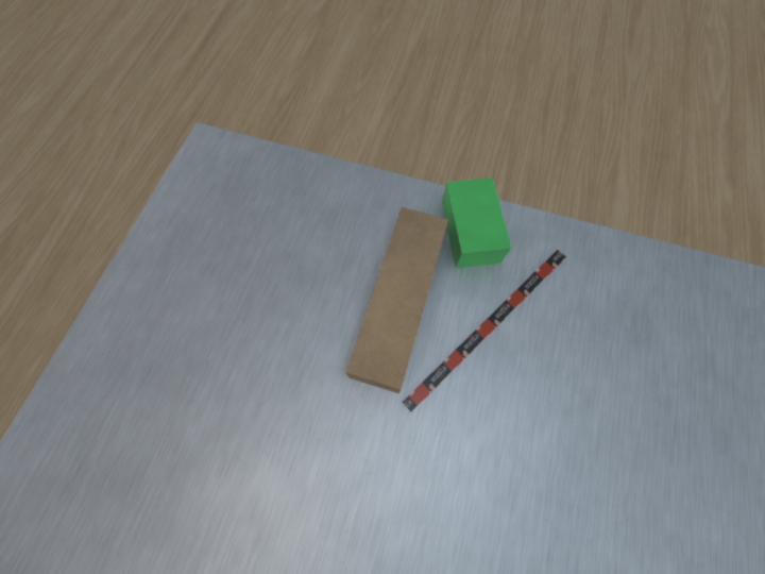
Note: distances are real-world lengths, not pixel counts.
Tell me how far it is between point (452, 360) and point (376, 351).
9.2 cm
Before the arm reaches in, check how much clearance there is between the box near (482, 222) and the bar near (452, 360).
3.6 cm
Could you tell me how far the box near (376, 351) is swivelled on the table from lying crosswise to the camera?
73 degrees
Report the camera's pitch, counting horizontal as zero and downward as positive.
69 degrees
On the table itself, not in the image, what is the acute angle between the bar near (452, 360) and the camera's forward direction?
47 degrees
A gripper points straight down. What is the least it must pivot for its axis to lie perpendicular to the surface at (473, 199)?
0 degrees
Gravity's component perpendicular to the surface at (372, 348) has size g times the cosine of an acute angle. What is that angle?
0 degrees
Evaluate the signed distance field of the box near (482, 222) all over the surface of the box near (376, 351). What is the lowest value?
0.7 cm
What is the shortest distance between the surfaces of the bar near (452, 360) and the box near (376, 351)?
0.8 cm
